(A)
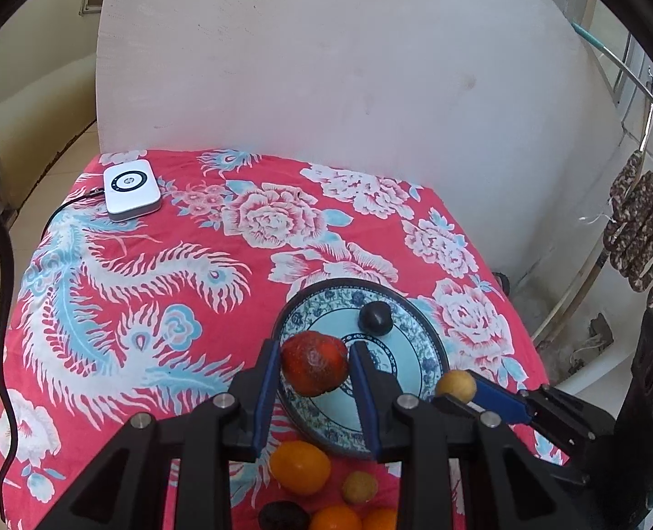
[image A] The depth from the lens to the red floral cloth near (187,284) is 19.8 centimeters.
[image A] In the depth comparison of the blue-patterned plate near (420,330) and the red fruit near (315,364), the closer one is the red fruit.
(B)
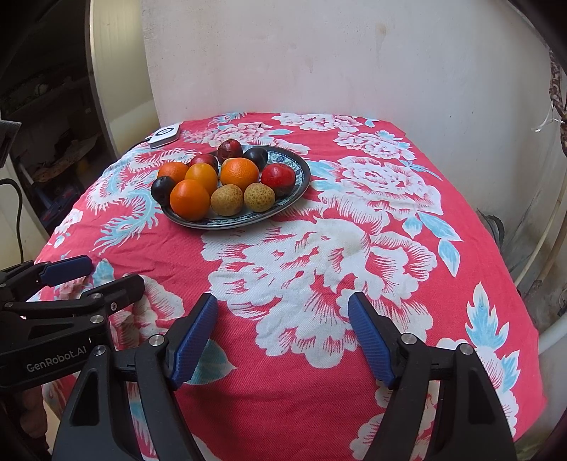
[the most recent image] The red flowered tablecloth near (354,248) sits 15.0 centimeters from the camera.
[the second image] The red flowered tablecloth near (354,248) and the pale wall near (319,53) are 40.5 centimeters apart.
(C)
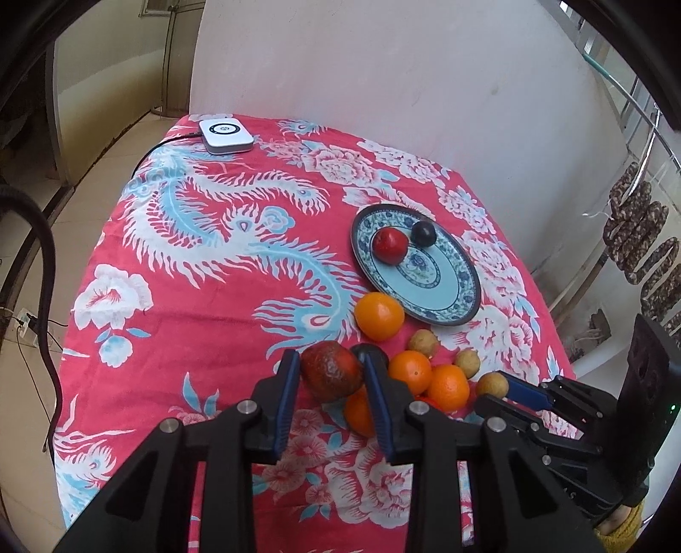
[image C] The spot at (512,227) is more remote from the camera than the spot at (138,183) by 46.2 centimeters.
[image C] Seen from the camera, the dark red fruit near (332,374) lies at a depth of 11.3 centimeters.
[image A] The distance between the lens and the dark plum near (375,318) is 20.9 centimeters.
